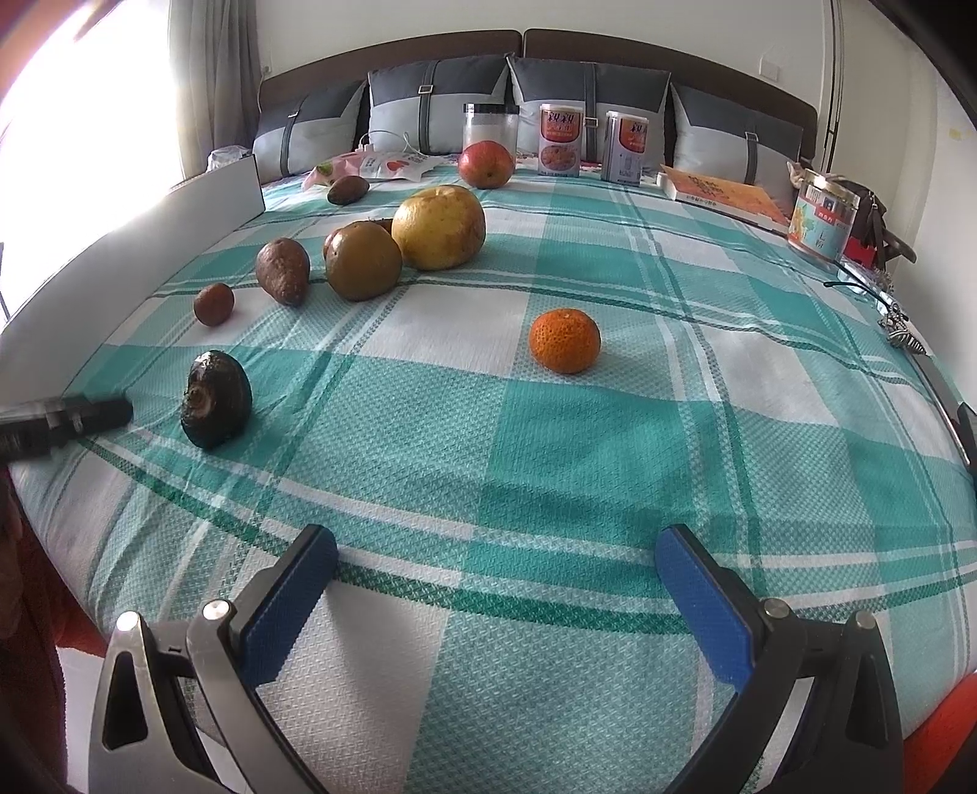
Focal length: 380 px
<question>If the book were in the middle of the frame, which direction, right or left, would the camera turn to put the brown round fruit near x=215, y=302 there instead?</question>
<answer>Left</answer>
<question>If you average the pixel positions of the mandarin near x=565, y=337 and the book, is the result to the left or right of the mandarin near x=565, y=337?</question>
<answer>Right</answer>
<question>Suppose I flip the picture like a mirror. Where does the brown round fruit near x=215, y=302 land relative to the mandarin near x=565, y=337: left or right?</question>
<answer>Right</answer>
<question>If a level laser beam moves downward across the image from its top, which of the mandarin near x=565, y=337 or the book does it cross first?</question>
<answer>The book</answer>
